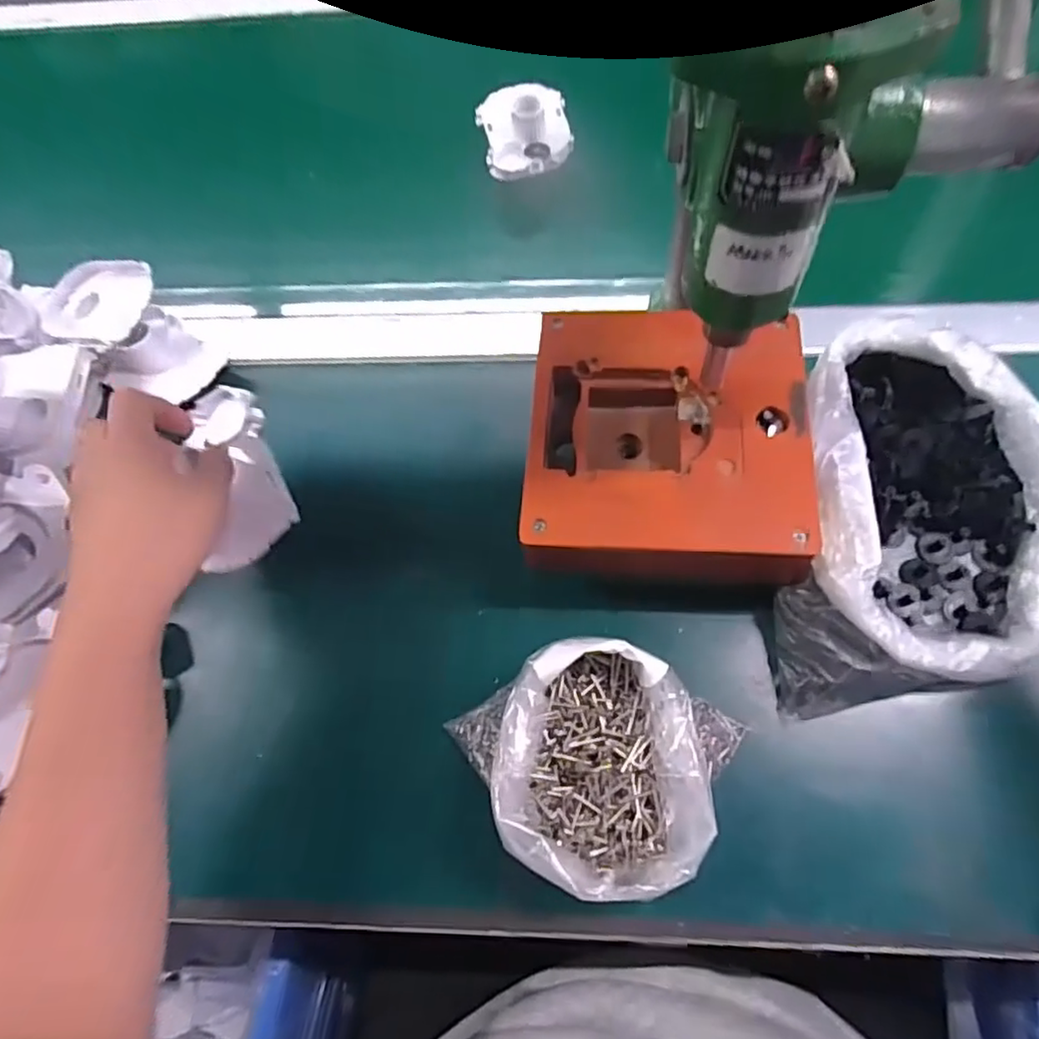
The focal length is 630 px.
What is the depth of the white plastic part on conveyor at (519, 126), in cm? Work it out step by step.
Edge pixels: (514, 84), (537, 176)
Physical size ≈ 7.4 cm
Size in pixels = √((537 - 514)² + (176 - 84)²) = 95 px
Distance = focal length × physical size / size in pixels = 630 × 7.4 / 95 = 49.1 cm
